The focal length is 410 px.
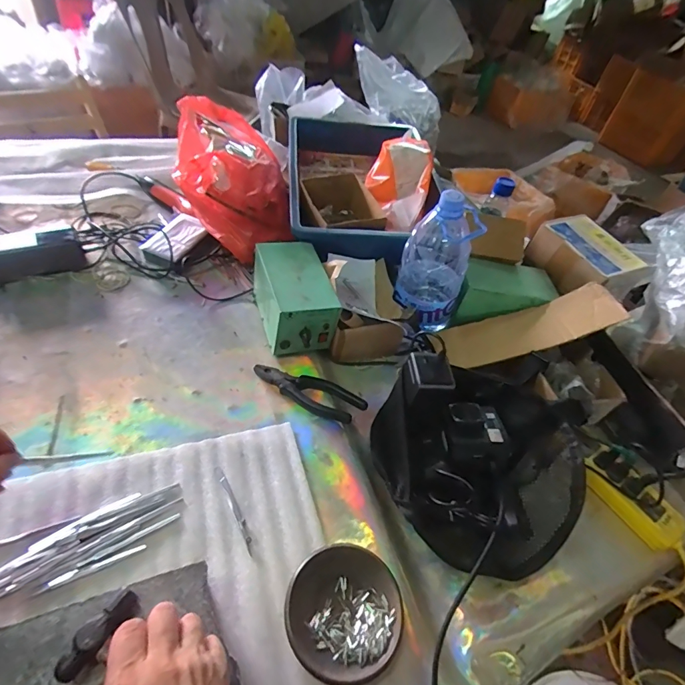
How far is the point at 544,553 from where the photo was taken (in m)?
0.462

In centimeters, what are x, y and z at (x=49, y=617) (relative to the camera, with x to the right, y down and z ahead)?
(-23.6, 22.2, 32.8)

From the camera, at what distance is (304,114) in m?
0.952

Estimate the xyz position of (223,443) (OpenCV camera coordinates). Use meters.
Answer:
(-0.149, 0.127, 0.510)

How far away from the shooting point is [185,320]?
2.123 feet

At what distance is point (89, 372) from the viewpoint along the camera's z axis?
56.0cm

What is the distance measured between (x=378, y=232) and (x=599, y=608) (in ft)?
1.932

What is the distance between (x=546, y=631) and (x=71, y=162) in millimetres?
1189

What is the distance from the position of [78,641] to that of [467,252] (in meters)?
0.582

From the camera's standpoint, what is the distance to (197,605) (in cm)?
35.1

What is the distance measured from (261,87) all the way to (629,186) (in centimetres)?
206.9

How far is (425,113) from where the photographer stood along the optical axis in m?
1.060

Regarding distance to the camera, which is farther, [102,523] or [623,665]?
[623,665]

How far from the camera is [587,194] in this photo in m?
2.039

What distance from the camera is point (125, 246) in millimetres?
747

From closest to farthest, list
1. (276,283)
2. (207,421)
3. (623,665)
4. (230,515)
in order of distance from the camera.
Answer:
(230,515), (207,421), (276,283), (623,665)

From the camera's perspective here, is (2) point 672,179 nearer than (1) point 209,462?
No

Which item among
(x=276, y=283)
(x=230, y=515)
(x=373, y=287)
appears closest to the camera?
(x=230, y=515)

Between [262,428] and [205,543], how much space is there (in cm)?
14.5

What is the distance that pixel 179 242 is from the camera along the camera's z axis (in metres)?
0.719

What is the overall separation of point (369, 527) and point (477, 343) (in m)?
0.328

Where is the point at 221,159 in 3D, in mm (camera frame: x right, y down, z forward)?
(-202, -306, 680)

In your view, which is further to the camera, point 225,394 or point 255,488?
point 225,394
